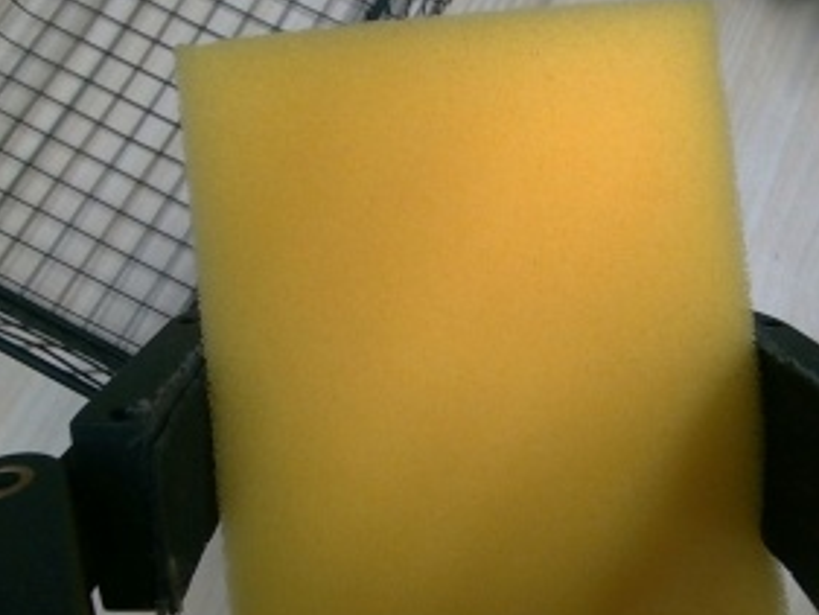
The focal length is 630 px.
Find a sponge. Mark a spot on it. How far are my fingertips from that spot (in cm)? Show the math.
Where the fingertips would meet: at (471, 333), depth ≈ 11.2 cm
Sponge: at (473, 330), depth ≈ 7.2 cm
Forward = object depth - fingertip depth = 7.2 - 11.2 = -4.0 cm
Right of the fingertips ≈ -0.4 cm
Down from the fingertips ≈ -0.3 cm
Total distance = sqrt(forward^2 + right^2 + down^2) = sqrt((-4.0)^2 + (-0.4)^2 + (-0.3)^2) = 4.0 cm
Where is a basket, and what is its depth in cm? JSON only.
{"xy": [16, 123], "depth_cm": 23.3}
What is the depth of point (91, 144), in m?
0.23
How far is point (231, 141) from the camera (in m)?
0.07
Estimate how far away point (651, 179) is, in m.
0.07
